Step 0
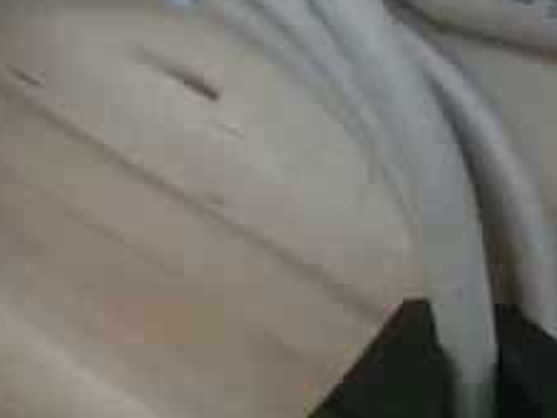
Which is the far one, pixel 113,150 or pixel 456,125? Pixel 113,150
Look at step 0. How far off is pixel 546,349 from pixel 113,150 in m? Around 0.077 m
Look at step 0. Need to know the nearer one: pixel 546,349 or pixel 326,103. Pixel 546,349
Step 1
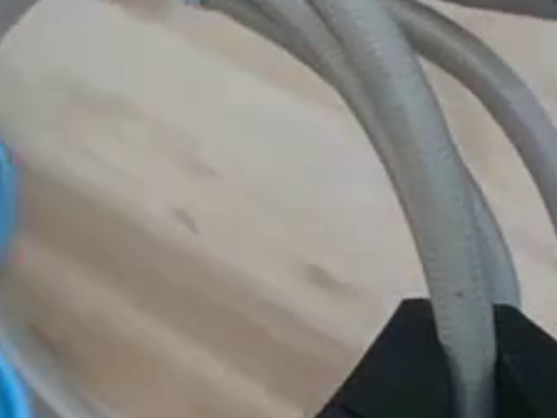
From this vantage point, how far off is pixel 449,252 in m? Around 0.089 m
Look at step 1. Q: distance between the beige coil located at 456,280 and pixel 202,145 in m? Around 0.335 m
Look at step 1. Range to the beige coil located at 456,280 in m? Around 0.089 m
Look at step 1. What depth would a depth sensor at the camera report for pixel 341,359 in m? Around 0.370 m
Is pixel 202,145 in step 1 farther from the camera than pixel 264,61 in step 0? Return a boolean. True
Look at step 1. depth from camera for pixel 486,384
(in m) Around 0.085 m
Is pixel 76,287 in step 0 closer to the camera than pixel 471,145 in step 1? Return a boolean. True
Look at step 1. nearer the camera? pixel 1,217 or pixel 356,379 Pixel 356,379
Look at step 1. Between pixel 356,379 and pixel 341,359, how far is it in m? Around 0.295 m
